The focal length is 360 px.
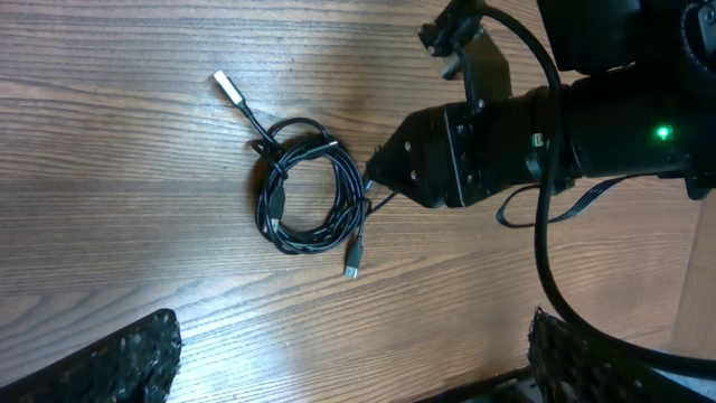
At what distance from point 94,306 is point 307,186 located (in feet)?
0.68

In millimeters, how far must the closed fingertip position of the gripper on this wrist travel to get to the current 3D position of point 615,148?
164

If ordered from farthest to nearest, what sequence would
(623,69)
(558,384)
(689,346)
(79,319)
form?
(689,346)
(79,319)
(623,69)
(558,384)

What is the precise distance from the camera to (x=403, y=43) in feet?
1.26

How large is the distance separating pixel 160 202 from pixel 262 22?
179 millimetres

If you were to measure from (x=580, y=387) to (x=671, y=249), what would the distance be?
2.931 feet

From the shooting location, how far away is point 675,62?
15.1cm

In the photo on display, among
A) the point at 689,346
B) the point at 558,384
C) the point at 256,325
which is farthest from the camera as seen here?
the point at 689,346

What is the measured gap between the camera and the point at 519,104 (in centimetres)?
21.7

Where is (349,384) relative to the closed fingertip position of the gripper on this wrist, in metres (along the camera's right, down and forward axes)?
(-0.011, 0.185, 0.339)

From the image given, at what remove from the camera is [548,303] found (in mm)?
583

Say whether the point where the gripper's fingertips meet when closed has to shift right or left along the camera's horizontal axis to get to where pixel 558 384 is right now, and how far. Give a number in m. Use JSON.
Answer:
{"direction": "right", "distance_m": 0.047}

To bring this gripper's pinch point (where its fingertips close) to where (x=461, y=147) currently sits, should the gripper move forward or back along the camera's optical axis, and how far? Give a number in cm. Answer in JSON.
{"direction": "forward", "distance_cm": 13.6}

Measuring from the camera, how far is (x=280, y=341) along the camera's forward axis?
38.3cm

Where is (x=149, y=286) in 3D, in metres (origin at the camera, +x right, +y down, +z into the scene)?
(-0.184, 0.073, 0.316)

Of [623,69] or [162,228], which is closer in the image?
[623,69]

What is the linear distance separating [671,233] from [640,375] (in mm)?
887

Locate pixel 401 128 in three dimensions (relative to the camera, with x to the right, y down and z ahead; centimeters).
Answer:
(3.0, -5.3, 26.3)

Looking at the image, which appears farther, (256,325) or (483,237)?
(483,237)

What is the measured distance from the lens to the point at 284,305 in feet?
1.24

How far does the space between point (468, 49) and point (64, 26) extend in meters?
0.29

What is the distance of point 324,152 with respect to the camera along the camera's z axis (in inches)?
14.05

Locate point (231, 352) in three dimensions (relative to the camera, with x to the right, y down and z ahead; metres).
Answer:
(-0.128, 0.149, 0.360)

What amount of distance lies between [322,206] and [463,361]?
1.057ft

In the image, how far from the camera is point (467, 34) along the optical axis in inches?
9.58

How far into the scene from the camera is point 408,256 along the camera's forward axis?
1.438ft

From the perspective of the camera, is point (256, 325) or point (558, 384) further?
point (256, 325)
